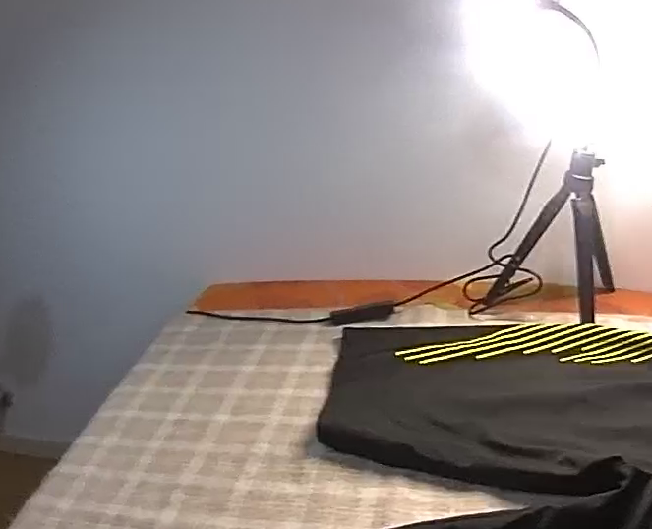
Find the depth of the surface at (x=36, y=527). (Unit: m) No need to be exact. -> About 0.37 metres.
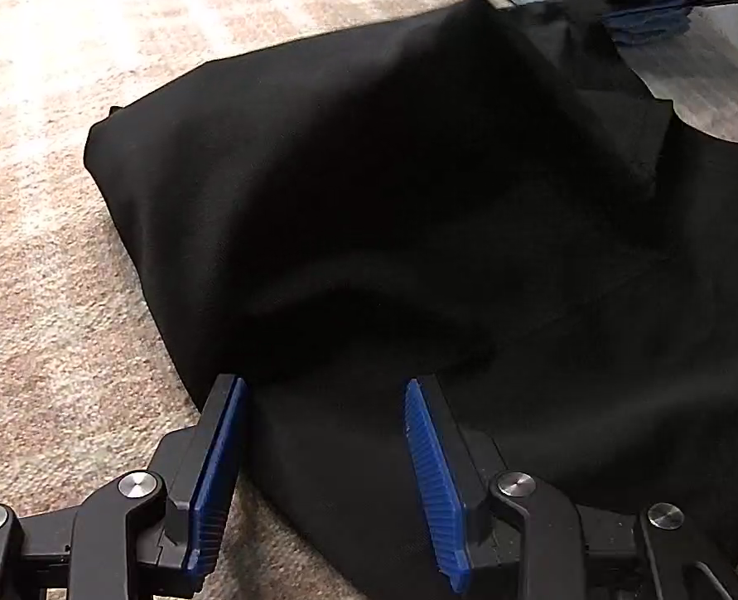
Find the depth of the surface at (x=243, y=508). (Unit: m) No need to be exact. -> About 0.11 metres.
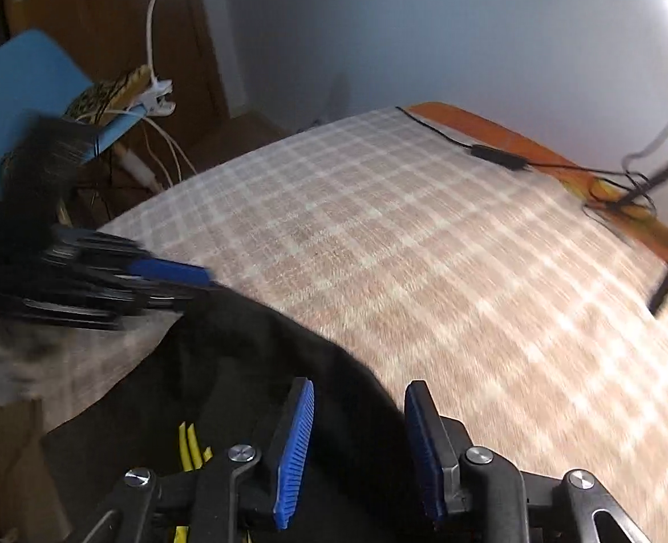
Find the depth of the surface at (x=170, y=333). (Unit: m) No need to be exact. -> About 0.27 metres.
